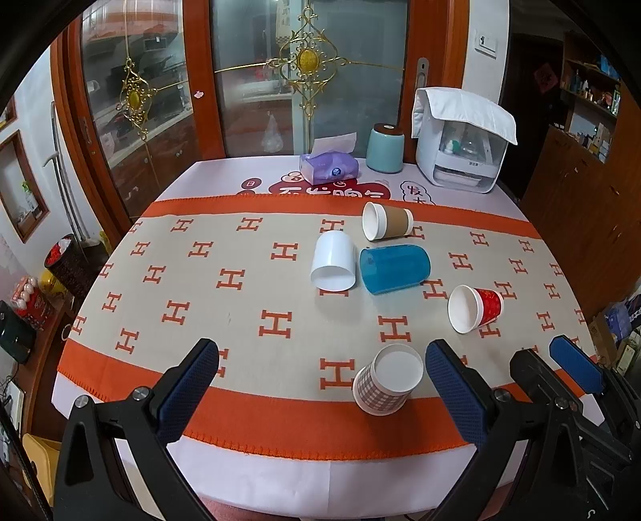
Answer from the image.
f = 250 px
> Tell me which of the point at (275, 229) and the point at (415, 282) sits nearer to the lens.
The point at (415, 282) sits closer.
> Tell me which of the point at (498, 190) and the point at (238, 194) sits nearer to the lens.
The point at (238, 194) sits closer.
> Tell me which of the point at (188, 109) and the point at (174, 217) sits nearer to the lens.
The point at (174, 217) sits closer.
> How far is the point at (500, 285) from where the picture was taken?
The point at (500, 285) sits about 0.390 m away.
